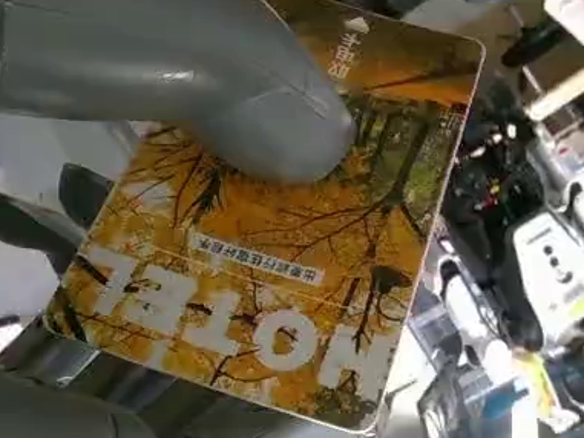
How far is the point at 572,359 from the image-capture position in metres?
2.106

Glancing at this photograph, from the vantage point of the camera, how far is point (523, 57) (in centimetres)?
262.4

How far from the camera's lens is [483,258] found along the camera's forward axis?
6.894 feet

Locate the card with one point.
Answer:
[267,205]

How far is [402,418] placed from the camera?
7356 mm

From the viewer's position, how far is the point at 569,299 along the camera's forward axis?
1978 mm

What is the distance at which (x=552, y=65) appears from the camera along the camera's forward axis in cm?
264.4
